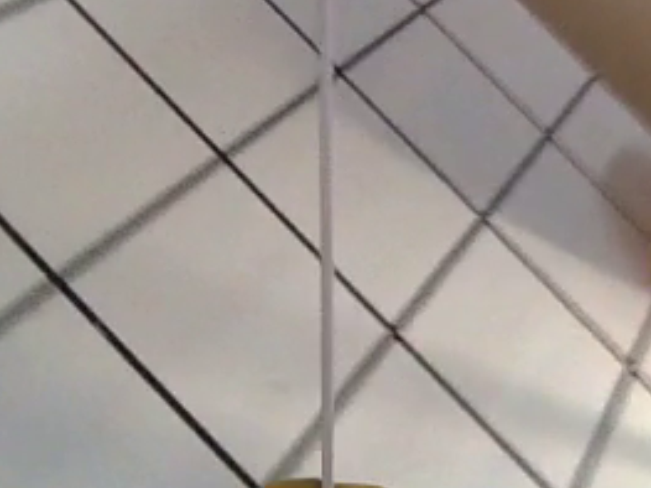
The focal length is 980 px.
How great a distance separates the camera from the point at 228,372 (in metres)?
0.349

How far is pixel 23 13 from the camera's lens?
0.383 metres

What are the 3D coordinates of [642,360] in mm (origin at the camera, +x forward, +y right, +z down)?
(484, 154, 56)

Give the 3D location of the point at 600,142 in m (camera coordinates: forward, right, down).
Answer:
(0.575, 0.161, -0.060)

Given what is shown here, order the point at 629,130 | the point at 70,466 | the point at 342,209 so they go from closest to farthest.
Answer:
the point at 70,466, the point at 342,209, the point at 629,130

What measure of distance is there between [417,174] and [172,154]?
0.130 meters

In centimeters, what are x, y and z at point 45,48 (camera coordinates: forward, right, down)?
(38.1, -11.1, -7.7)

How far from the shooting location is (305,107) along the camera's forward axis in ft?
1.465

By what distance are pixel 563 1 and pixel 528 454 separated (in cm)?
35.3

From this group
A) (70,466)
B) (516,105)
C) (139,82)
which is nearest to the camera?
(70,466)

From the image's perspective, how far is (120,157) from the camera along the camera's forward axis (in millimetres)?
373

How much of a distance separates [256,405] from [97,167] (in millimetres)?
106

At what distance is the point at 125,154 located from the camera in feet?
1.230

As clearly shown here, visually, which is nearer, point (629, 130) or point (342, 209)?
point (342, 209)

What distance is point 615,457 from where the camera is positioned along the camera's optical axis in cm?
43.6

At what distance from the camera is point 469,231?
18.26 inches

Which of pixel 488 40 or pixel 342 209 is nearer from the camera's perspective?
pixel 342 209

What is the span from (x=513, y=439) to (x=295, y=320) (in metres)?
0.106

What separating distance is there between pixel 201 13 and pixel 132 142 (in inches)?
3.65

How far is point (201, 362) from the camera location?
1.132 feet

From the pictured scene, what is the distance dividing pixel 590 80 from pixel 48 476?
437mm

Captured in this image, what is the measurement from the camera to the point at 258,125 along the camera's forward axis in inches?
16.69

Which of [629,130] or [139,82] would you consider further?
[629,130]
